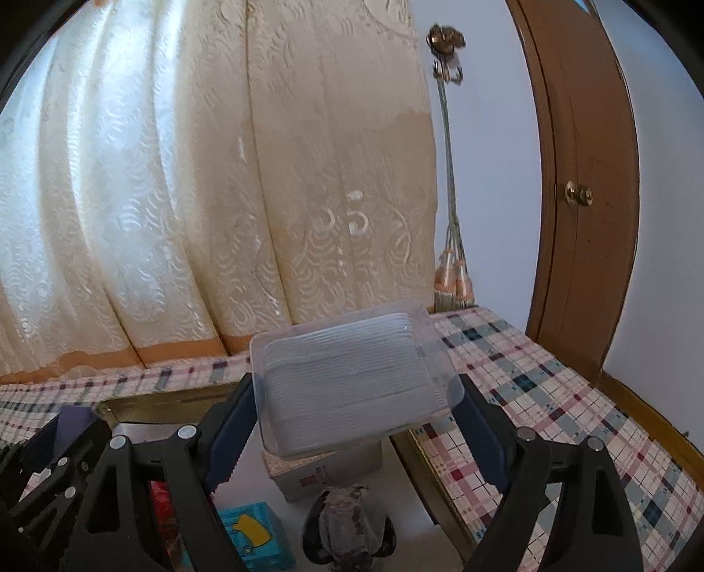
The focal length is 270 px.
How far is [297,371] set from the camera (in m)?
0.10

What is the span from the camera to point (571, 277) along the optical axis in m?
0.57

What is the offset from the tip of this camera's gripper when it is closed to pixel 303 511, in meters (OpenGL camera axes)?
(-0.037, -0.109, -0.016)

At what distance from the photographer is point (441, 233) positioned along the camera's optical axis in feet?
1.30

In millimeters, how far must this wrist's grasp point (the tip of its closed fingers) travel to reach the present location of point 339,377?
32

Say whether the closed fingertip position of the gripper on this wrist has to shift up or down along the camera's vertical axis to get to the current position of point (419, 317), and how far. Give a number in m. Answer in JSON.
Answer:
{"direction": "up", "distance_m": 0.031}

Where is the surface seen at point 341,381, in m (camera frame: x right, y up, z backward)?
(-0.005, -0.029, -0.098)

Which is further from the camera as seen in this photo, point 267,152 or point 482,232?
point 482,232

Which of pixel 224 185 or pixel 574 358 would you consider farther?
pixel 574 358

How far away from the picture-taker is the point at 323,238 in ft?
0.98

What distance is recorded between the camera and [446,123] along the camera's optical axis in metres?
0.33

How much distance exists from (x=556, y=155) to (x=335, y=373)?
672mm

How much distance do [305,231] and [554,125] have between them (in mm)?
614

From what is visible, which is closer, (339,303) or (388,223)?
(388,223)

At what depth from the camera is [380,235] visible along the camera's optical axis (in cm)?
31.7

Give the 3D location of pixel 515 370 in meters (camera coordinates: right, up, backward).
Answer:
(0.184, -0.077, -0.264)

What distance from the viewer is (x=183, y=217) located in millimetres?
254

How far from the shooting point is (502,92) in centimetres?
33.6

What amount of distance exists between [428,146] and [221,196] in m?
0.25

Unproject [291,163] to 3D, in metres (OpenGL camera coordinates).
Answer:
(-0.066, 0.146, -0.250)

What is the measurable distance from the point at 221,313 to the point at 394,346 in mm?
280

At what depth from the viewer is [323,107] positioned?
22.8cm

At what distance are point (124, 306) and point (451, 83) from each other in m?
0.59

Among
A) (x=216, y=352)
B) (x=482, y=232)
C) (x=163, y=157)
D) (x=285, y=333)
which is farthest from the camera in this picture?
(x=482, y=232)

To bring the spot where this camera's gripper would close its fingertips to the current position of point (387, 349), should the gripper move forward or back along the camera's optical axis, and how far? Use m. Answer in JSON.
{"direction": "back", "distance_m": 0.024}

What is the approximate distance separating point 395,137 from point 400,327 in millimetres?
252

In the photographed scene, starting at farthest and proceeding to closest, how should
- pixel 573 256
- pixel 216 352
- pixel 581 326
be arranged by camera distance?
pixel 581 326 > pixel 573 256 > pixel 216 352
